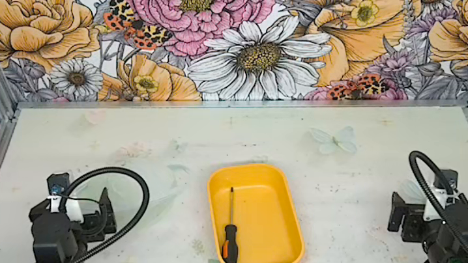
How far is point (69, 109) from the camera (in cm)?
125.4
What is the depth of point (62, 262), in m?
0.729
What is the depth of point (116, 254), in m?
0.977
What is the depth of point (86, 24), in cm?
110.1
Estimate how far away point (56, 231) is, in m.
0.724
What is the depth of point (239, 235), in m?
0.998
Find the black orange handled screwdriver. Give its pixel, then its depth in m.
(230, 254), 0.948 m
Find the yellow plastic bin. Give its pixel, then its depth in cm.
(258, 200), 105.6 cm
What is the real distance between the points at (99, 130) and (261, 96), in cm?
41.3
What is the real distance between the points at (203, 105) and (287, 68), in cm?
23.8
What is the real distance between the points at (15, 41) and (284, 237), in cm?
74.6
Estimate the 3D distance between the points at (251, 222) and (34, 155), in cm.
52.5
